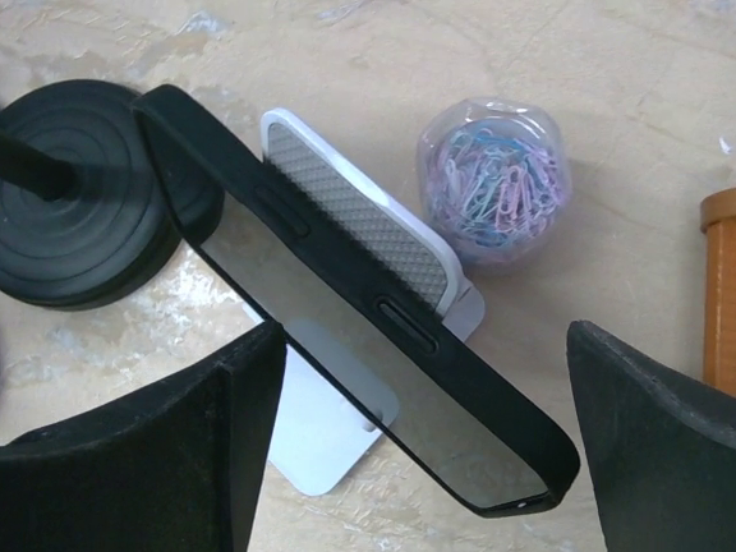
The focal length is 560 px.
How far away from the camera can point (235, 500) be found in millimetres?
113

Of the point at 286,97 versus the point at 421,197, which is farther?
the point at 286,97

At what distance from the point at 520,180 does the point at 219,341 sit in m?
0.149

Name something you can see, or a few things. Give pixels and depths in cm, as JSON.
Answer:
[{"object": "phone", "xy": [366, 330], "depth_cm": 13.5}]

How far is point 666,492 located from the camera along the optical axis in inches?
3.23

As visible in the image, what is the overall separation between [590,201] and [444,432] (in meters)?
0.142

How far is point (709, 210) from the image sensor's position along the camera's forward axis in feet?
0.660

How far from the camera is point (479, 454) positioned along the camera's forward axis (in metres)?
0.134

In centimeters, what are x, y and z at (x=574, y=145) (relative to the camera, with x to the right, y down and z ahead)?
(9.4, -6.0, 24.3)

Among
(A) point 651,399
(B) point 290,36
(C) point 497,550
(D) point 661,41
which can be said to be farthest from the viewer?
(B) point 290,36

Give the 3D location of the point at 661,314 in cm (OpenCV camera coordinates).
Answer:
(12.3, 1.6, 22.1)

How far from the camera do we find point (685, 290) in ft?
0.725

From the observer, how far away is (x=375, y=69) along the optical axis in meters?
0.269

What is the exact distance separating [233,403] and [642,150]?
21.0 cm

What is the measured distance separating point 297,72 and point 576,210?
0.150 meters

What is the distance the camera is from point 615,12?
251mm

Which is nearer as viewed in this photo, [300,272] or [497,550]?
[300,272]

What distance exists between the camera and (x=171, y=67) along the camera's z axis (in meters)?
0.291
